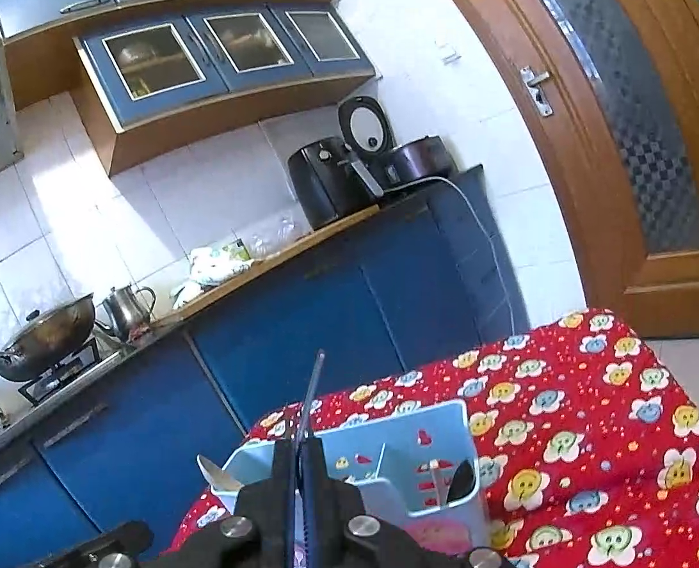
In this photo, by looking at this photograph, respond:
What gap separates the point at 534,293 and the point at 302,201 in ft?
3.28

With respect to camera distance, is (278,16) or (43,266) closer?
(43,266)

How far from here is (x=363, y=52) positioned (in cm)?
150.3

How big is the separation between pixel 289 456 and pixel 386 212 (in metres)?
1.04

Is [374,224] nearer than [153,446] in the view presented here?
No

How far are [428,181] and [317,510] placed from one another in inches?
53.47

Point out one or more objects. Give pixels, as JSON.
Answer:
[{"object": "metal fork", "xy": [312, 393]}]

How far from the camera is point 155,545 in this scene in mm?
592

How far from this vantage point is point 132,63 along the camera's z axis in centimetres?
90.9

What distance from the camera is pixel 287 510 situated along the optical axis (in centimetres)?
8.2

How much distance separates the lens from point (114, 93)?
34.01 inches

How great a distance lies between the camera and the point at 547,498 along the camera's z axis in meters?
0.25

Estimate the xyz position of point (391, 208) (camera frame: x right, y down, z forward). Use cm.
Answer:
(12.2, -21.6, 110.9)

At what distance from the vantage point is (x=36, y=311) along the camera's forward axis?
2.447ft

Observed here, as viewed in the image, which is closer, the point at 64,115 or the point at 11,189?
the point at 11,189

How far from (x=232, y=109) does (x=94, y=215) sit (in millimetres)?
575

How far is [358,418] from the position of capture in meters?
0.49

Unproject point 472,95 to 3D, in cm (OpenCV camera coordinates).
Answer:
(48.3, -72.8, 132.8)
